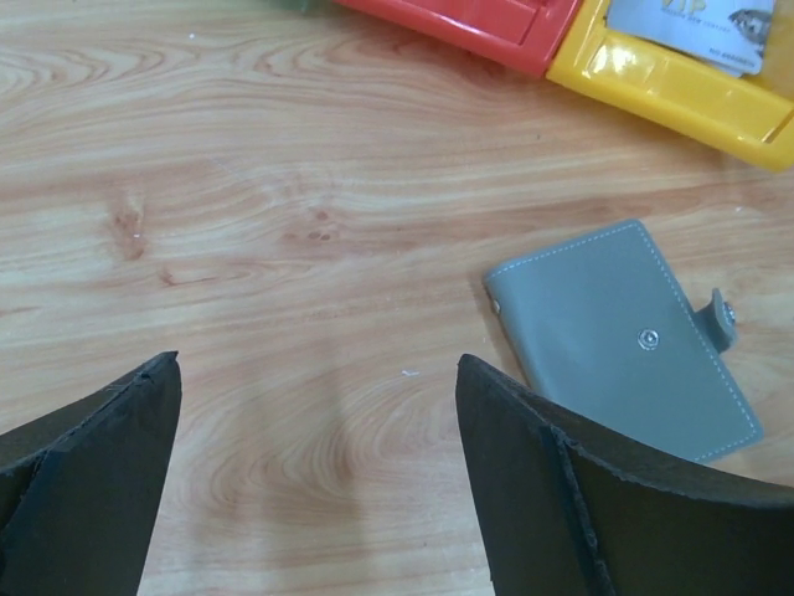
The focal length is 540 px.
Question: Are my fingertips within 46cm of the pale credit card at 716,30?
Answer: yes

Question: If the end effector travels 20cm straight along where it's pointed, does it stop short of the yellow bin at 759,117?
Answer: no

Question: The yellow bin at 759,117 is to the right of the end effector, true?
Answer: yes

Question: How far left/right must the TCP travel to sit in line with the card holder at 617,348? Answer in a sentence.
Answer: In the left-right direction, the card holder at 617,348 is displaced from the claw by 4.9in to the right.

